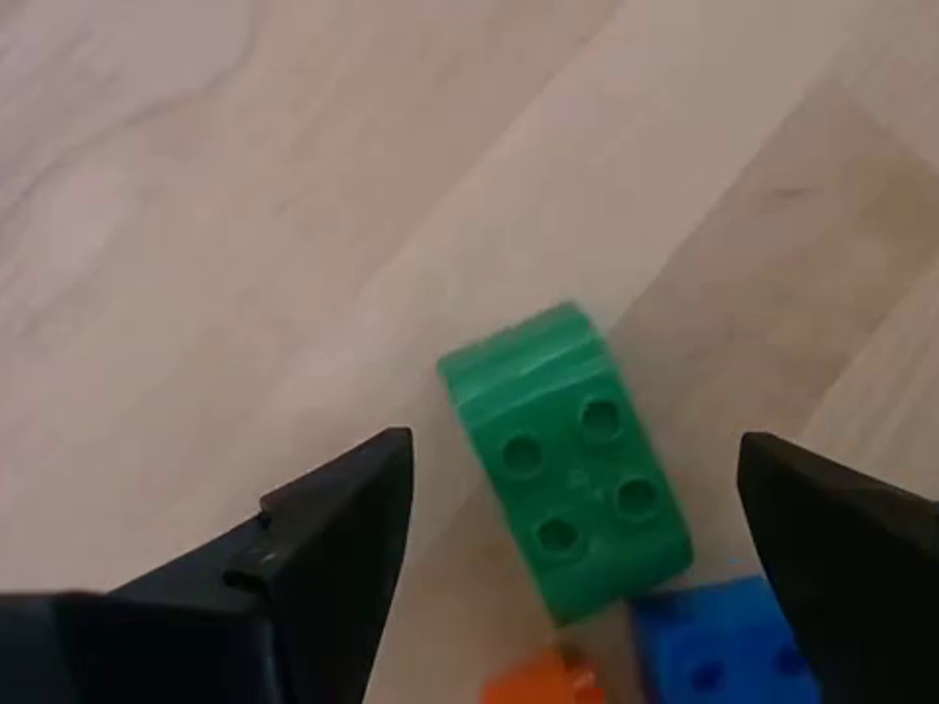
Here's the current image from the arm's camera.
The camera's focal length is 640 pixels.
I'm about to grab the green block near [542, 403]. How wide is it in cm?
3.1
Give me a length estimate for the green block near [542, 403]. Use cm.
5.9
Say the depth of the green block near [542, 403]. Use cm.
12.2
